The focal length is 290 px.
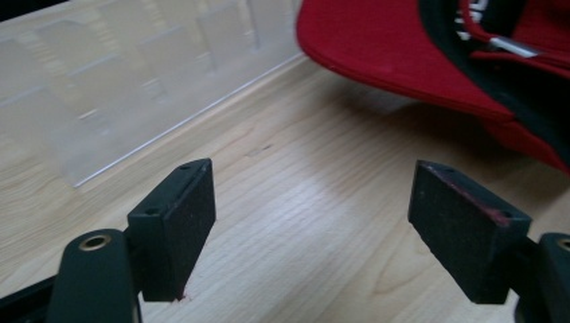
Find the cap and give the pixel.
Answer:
[403,54]

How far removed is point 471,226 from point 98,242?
0.092 m

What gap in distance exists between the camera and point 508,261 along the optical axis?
7.2cm

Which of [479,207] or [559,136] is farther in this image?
[559,136]

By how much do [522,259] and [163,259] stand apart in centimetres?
8.5

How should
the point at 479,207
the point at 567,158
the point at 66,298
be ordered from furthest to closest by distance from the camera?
the point at 567,158
the point at 479,207
the point at 66,298

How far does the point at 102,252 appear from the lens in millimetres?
60

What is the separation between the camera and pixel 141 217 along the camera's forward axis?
0.220 ft

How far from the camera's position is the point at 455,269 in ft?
0.277

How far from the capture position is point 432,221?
94mm

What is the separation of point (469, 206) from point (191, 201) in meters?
0.075

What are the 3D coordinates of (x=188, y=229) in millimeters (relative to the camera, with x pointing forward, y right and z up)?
(80, -26, -19)

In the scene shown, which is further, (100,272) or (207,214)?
(207,214)

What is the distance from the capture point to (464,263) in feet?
0.266

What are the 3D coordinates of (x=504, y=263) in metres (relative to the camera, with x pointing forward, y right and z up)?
(0.072, 0.055, -0.025)

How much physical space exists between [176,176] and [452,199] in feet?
0.266

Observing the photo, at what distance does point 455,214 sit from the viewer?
8.2 cm

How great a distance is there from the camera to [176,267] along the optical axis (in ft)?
0.240
